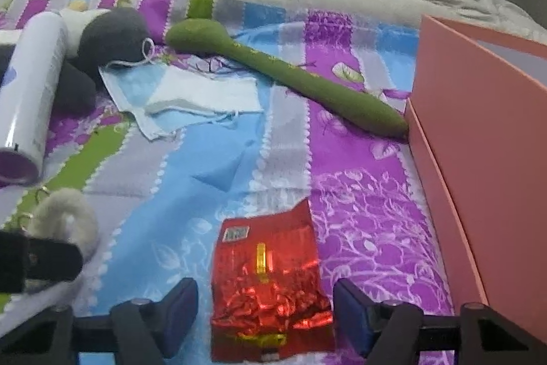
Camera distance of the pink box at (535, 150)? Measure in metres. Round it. It's roughly 0.11 m from the lens.
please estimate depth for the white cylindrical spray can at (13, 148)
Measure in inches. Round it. The camera is 10 in from the white cylindrical spray can at (13, 148).
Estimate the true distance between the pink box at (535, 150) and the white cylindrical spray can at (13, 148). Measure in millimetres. I get 337 mm.
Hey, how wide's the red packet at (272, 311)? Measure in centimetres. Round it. 5 cm wide.
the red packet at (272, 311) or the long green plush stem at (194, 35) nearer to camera The red packet, by the look of it.
